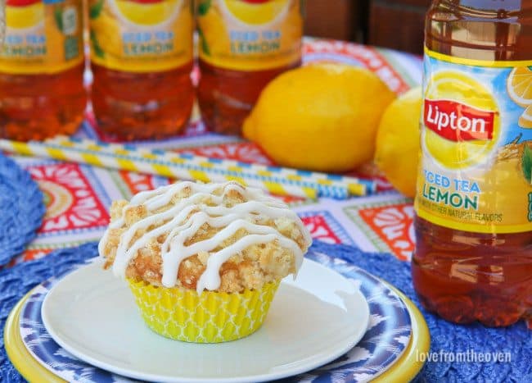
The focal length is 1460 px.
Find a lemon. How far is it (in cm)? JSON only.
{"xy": [320, 117], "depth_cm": 88.9}
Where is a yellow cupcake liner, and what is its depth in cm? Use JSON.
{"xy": [201, 312], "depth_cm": 62.1}
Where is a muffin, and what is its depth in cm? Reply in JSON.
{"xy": [203, 257], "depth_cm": 60.7}
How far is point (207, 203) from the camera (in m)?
0.643
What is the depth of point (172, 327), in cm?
62.6
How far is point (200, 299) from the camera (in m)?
0.621
